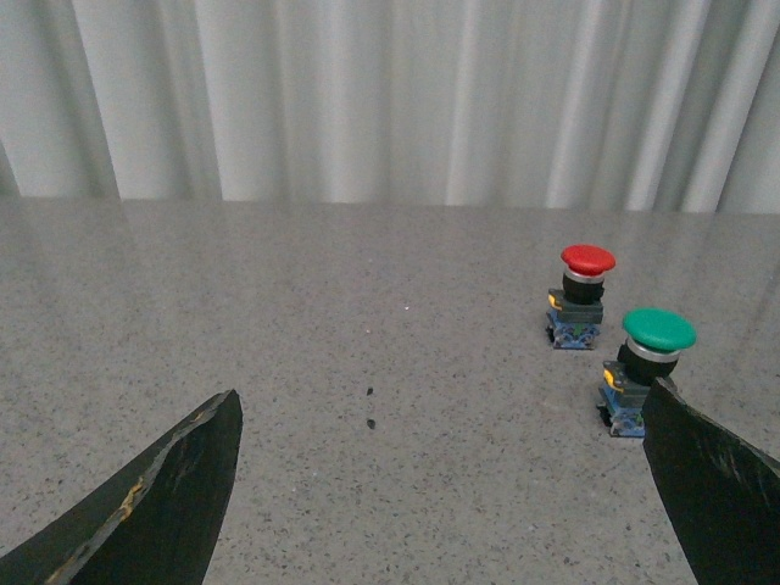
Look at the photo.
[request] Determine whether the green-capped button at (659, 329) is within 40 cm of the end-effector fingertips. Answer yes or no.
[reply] Yes.
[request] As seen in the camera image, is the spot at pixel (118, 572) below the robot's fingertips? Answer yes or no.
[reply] Yes.
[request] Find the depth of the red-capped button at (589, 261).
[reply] 35.0 cm, roughly.
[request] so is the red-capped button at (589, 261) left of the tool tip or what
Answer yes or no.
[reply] No.
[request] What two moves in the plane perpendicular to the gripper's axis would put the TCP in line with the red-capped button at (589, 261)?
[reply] To center the red-capped button at (589, 261) on the tool axis, the gripper moves 13.6 cm to the right and 8.2 cm down.
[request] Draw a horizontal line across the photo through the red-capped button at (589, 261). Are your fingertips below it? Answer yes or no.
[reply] Yes.
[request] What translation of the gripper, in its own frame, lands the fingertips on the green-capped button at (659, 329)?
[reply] The gripper should go 14.3 cm to the right, 8.1 cm down and 14.9 cm forward.
